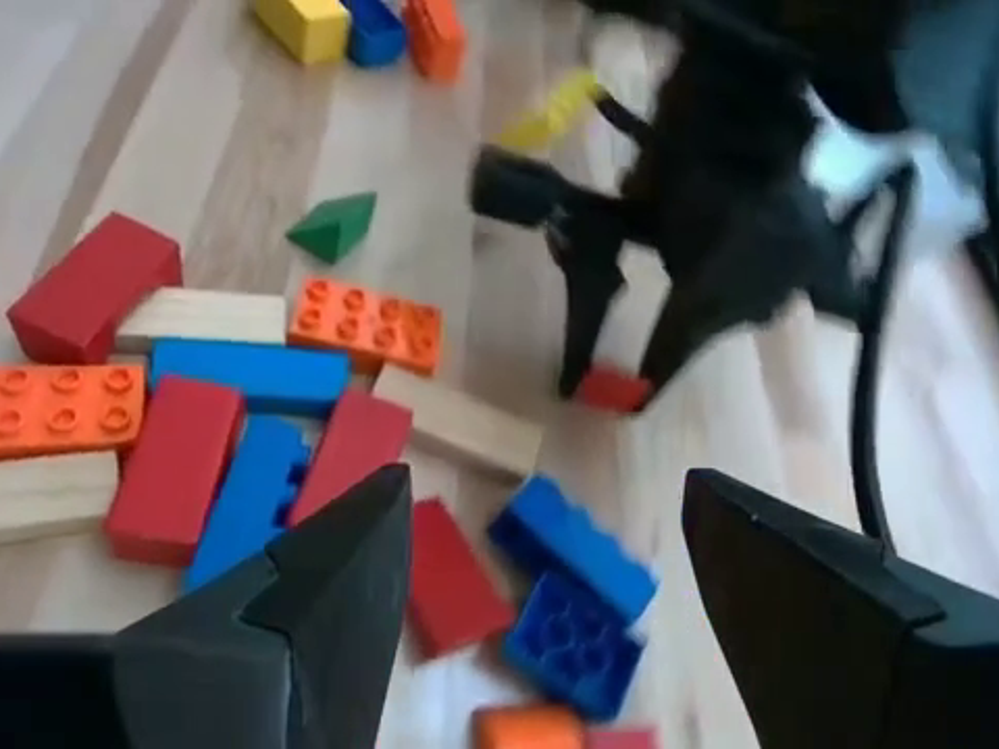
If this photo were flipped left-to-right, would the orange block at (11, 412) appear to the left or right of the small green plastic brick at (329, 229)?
Right
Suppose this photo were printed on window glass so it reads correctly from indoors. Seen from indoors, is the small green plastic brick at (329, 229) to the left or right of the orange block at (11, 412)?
Right
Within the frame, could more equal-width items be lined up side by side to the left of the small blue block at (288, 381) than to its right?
No
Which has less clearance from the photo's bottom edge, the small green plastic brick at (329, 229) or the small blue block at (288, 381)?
The small blue block
